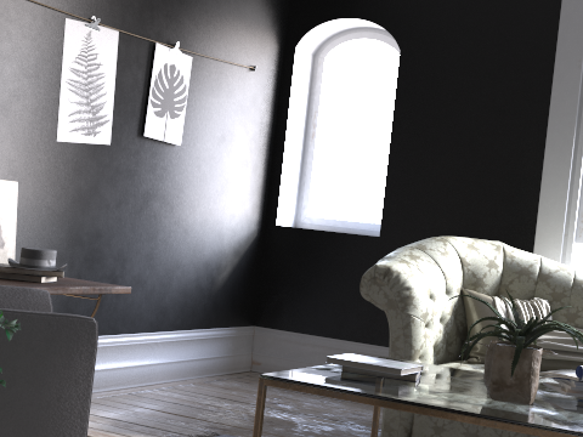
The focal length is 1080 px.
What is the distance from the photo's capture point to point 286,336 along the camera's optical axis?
7.78 metres

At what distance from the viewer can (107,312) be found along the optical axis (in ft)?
20.9

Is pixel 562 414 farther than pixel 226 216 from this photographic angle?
No

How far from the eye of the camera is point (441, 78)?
24.2 ft

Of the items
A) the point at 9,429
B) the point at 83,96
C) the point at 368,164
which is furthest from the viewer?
the point at 368,164

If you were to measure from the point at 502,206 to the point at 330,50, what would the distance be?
1894mm

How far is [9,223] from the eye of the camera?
5.13 meters

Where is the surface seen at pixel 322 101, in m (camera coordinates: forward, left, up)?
(8.15, -0.23, 0.88)

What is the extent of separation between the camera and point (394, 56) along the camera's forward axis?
25.9 ft

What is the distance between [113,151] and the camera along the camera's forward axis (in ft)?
20.6

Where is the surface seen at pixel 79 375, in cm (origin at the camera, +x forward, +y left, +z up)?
(274, 54, -40)

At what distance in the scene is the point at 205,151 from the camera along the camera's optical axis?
7136 millimetres

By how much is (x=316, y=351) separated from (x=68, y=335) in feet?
16.5

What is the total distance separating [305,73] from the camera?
807cm

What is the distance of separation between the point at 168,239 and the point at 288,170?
1450mm

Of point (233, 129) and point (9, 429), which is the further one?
point (233, 129)

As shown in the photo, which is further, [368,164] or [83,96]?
[368,164]

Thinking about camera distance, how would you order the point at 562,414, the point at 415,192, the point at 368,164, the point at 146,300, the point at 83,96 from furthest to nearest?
the point at 368,164 > the point at 415,192 > the point at 146,300 > the point at 83,96 > the point at 562,414

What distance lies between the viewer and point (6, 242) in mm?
5111

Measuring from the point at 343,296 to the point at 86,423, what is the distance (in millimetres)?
4936

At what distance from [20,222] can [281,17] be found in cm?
299

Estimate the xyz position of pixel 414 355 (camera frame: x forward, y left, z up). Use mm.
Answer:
(5609, -646, -716)

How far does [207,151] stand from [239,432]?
2.26 metres
